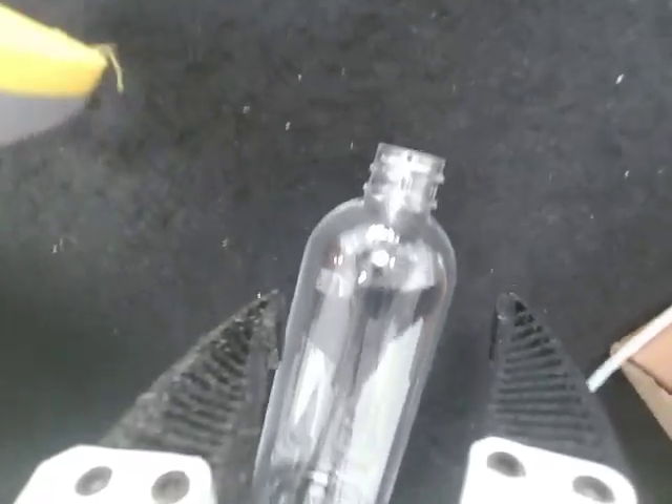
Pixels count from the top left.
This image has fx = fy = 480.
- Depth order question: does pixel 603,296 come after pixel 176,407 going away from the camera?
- yes
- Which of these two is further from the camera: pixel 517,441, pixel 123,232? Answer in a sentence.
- Out of pixel 517,441 and pixel 123,232, the one further from the camera is pixel 123,232.
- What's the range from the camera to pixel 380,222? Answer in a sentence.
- Relative to the camera, pixel 380,222 sits at a depth of 0.130 metres.
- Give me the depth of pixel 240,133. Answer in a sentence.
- Pixel 240,133 is at a depth of 0.142 metres.
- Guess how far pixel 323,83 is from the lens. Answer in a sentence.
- Pixel 323,83 is at a depth of 0.138 metres.
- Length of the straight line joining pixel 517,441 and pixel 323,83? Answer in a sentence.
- The distance separating pixel 517,441 and pixel 323,83 is roughly 0.104 metres.
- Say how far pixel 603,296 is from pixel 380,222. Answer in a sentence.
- The estimated distance from pixel 380,222 to pixel 603,296 is 0.077 metres.
